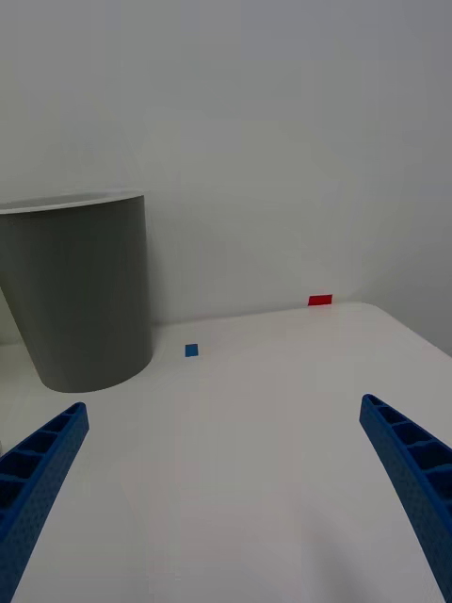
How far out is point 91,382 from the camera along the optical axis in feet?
1.50

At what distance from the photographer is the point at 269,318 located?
635 mm

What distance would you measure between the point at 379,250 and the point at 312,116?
0.843 feet

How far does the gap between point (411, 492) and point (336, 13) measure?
23.79 inches

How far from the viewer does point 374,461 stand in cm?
32.9

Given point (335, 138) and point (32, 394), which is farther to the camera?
point (335, 138)

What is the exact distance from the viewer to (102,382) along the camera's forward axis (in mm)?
462

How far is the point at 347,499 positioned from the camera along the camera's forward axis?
0.965ft

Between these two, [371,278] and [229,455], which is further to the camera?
[371,278]

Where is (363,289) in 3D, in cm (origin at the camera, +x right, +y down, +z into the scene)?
(25.5, -2.3, 68.0)

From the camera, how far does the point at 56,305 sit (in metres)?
0.41

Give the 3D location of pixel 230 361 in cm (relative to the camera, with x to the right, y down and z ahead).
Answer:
(0.8, 8.1, 50.9)

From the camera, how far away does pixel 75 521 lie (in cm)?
29.0

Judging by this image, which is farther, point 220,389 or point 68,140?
point 68,140

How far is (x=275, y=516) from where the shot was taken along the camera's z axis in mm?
284

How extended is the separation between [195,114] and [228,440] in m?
0.44

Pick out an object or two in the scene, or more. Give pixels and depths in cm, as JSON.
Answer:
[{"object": "gray bin", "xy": [81, 291], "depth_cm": 40.8}]

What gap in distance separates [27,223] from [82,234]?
51 millimetres
